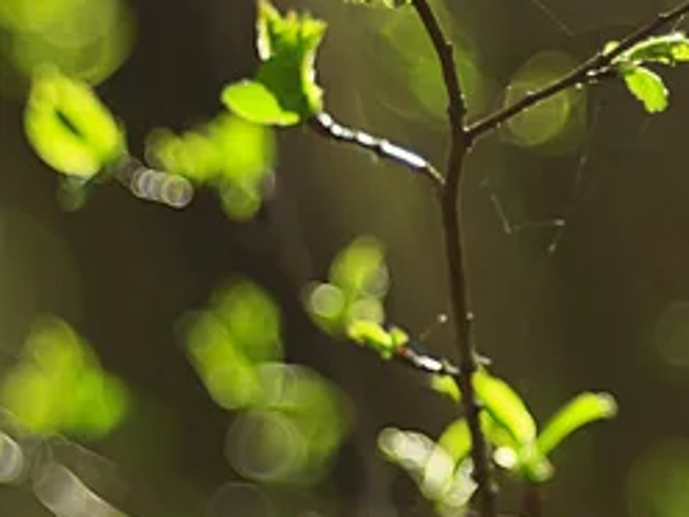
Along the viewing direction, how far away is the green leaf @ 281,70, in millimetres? Approximately 250 millimetres.
